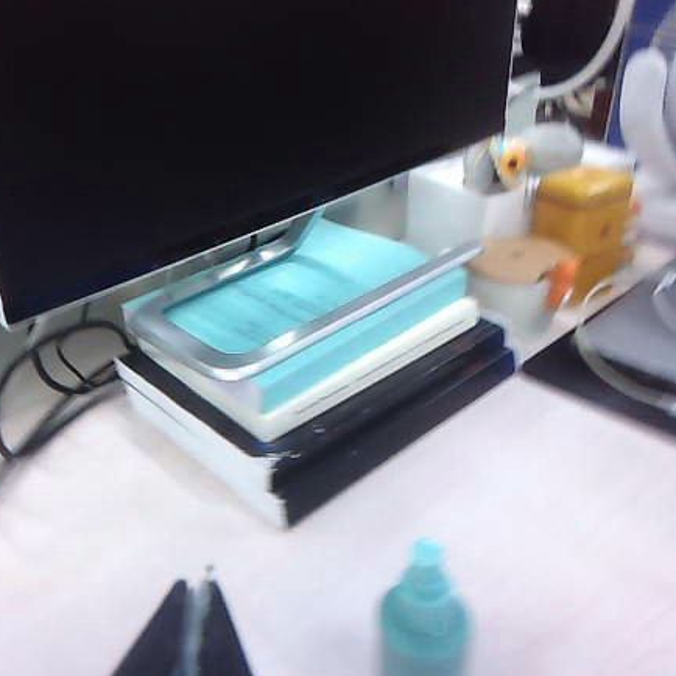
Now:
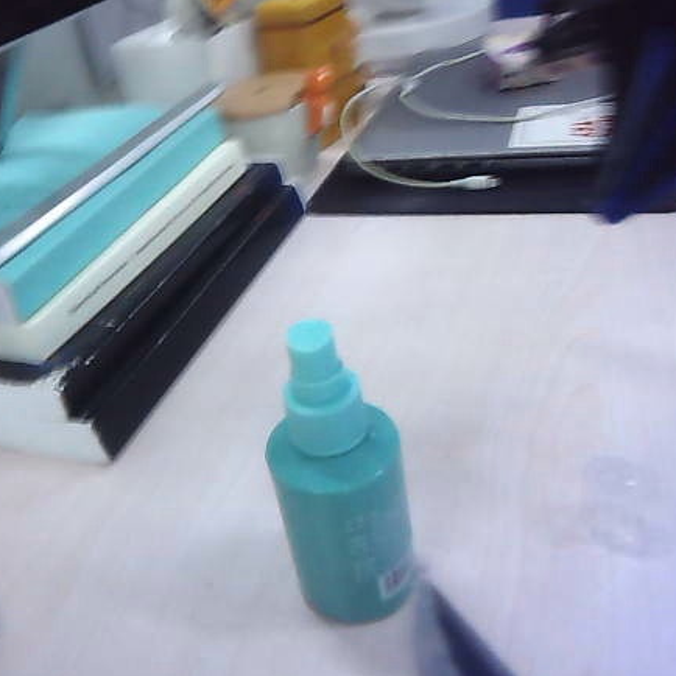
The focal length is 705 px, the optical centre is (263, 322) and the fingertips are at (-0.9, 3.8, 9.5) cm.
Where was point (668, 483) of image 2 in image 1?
out of view
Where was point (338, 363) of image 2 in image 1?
[440, 575]
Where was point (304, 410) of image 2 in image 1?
[407, 596]
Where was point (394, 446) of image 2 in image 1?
[465, 642]
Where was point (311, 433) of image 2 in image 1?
[407, 612]
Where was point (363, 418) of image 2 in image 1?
[445, 620]
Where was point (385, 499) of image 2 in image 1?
[444, 674]
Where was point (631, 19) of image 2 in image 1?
out of view
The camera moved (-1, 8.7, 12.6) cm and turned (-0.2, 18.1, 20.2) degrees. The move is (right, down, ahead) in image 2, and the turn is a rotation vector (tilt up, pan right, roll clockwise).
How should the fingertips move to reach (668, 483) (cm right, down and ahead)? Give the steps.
Same point in image 1: out of view, so can't triangulate
Depth by eye ≈ 28.6 cm
Right of the camera = (x - centre x) × depth / focal length = (668 - 263) × 28.6 / 705 = 16.4 cm
Down from the camera = (y - centre y) × depth / focal length = (483 - 322) × 28.6 / 705 = 6.5 cm
Offset = (right, down, depth) - fingertips = (16.4, 6.5, 28.6) - (-0.9, 3.8, 9.5) = (17.3, 2.7, 19.1) cm
Is that point where the fingertips would close? no
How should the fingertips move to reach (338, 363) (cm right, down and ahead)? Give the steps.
Same point in image 1: (440, 575)
Lens distortion: small
With the camera's turn undone = (440, 575) rotated by (0.2, -18.1, -20.2) degrees = (290, 526)
Parallax in y = 526 - 363 = 163 px
Pixels from centre = 526 - 322 = 204 px
Depth = (focal length × move down - pixels from centre × move ahead) / parallax = (705 × 8.7 - 204 × 12.6) / 163 = (6133.5 - 2570.4) / 163 = 3563.1 / 163 = 21.9 cm
Right of the camera = (x - centre x) × depth / focal length = (338 - 263) × 21.9 / 705 = 2.3 cm
Down from the camera = (y - centre y) × depth / focal length = (363 - 322) × 21.9 / 705 = 1.3 cm
Offset = (right, down, depth) - fingertips = (2.3, 1.3, 21.9) - (-0.9, 3.8, 9.5) = (3.2, -2.5, 12.4) cm
Is that point where the fingertips would close? no
